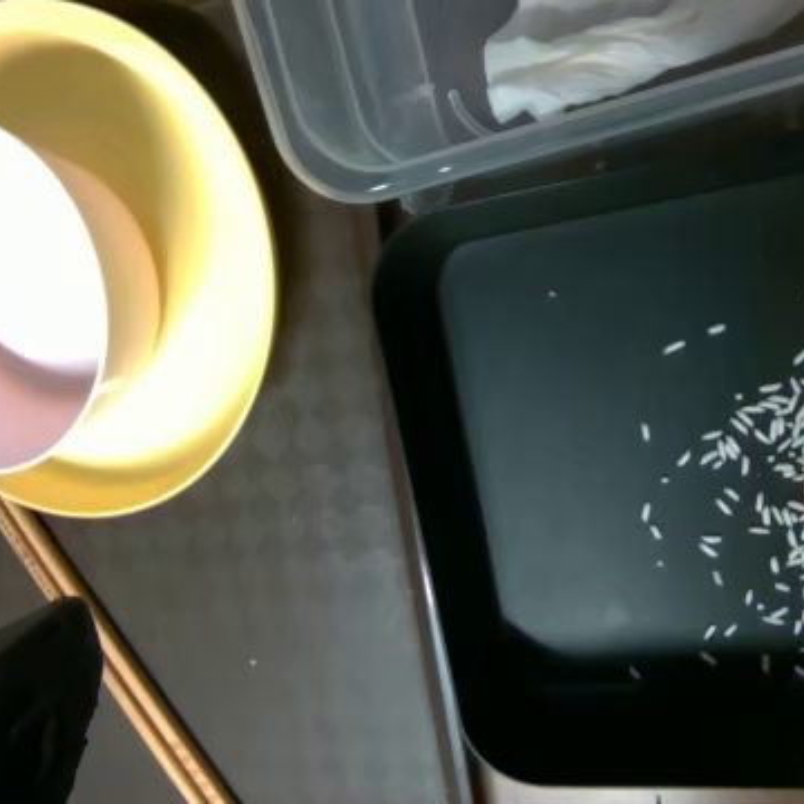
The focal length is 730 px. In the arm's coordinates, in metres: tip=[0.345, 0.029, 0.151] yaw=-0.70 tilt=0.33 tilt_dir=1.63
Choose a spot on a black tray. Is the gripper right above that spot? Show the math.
Black tray: at (539, 286)
Going straight down, the gripper lands at: (558, 416)
Error right in the picture ≈ -0.007 m
Error up in the picture ≈ 0.044 m
Picture right, in the arm's axes = (cos(yaw), sin(yaw)) = (cos(-0.70), sin(-0.70)) = (0.765, -0.644)
Picture up, in the arm's axes = (-sin(yaw), cos(yaw)) = (0.644, 0.765)
Move = error right × picture right + error up × picture up = -0.007 × (0.765, -0.644) + 0.044 × (0.644, 0.765) = (0.023, 0.038) m
Goal = tip + move = (0.345, 0.029) + (0.023, 0.038) = (0.368, 0.067) m
Distance to move = √(0.023² + 0.038²) = 0.044 m
Lined up (within 0.02 m)? 0.044 ≥ 0.02, so no
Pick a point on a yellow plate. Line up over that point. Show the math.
Yellow plate: at (39, 65)
Going straight down, the gripper lands at: (558, 416)
Error right in the picture ≈ -0.191 m
Error up in the picture ≈ 0.121 m
Picture right, in the arm's axes = (cos(yaw), sin(yaw)) = (cos(-0.70), sin(-0.70)) = (0.765, -0.644)
Picture up, in the arm's axes = (-sin(yaw), cos(yaw)) = (0.644, 0.765)
Move = error right × picture right + error up × picture up = -0.191 × (0.765, -0.644) + 0.121 × (0.644, 0.765) = (-0.068, 0.216) m
Goal = tip + move = (0.345, 0.029) + (-0.068, 0.216) = (0.277, 0.245) m
Distance to move = √((-0.068)² + 0.216²) = 0.226 m
Lined up to begin with (within 0.02 m)? 0.226 ≥ 0.02, so no
